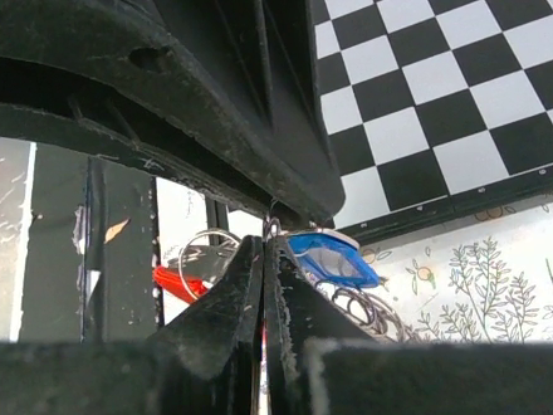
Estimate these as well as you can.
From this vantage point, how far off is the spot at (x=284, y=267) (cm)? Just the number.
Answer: 11.7
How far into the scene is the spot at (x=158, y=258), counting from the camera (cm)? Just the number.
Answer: 40.9
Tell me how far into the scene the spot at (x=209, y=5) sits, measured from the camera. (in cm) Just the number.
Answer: 12.7
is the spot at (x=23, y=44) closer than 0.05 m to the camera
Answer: nope
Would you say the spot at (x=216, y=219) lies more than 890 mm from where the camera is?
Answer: nope
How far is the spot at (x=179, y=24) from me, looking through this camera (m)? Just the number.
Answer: 0.117
